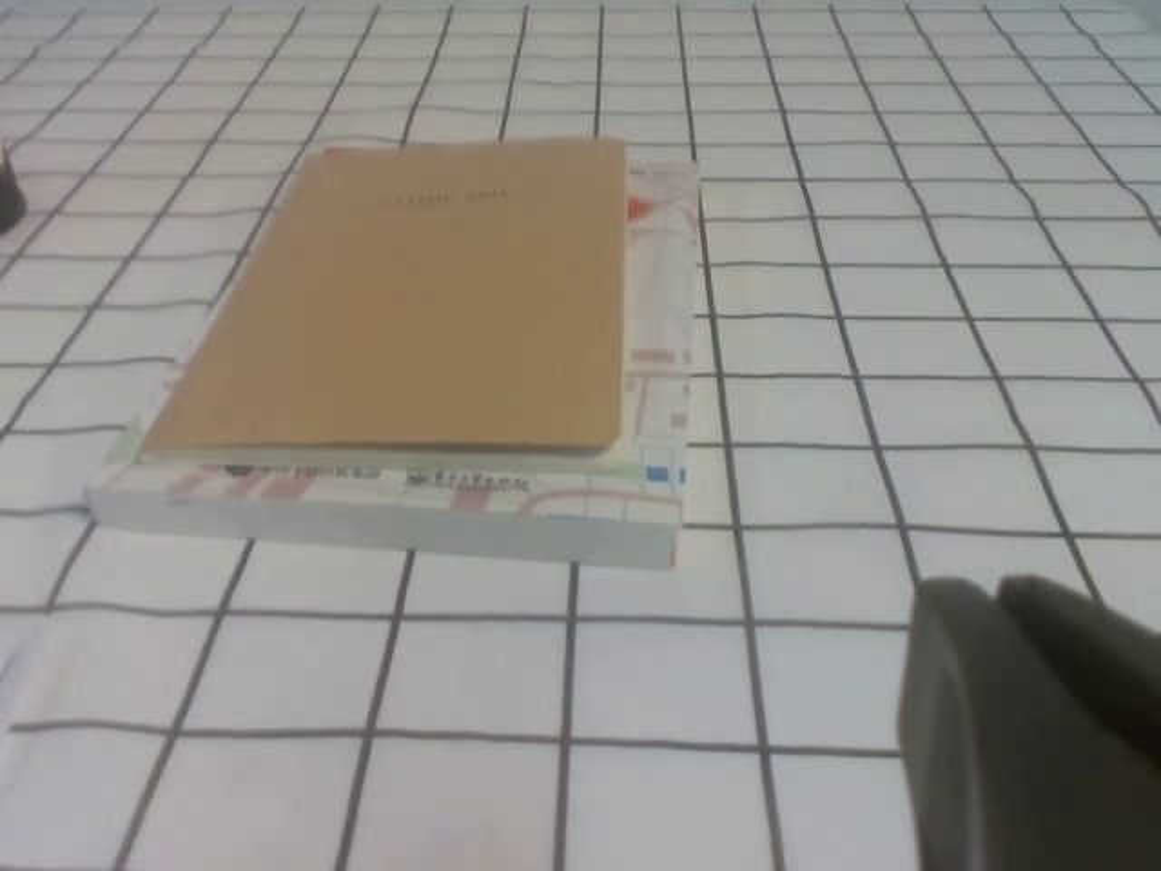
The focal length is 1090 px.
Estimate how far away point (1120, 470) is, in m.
0.35
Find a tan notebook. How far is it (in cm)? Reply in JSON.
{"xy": [429, 300], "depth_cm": 38.1}
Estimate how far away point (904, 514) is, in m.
0.33
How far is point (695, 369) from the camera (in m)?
0.39
